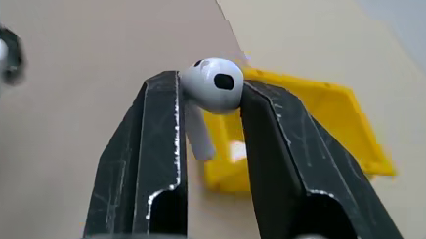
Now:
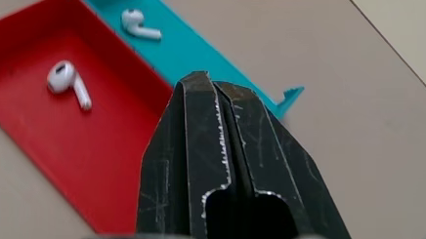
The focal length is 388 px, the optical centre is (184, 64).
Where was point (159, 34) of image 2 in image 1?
out of view
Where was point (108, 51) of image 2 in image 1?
out of view
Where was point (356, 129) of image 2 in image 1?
out of view
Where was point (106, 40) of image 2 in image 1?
out of view
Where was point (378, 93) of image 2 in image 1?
out of view
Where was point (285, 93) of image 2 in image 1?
out of view
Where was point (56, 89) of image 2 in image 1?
out of view
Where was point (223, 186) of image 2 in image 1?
on the gripper
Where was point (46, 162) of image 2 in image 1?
out of view
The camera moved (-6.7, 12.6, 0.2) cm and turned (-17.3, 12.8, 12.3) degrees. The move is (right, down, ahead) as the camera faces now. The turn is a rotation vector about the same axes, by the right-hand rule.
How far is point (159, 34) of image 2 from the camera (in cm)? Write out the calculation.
Match in image 1: out of view, so can't triangulate
Depth by eye ≈ 27.4 cm
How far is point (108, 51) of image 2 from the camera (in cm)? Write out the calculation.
Match in image 1: out of view, so can't triangulate
Depth by eye ≈ 23.7 cm
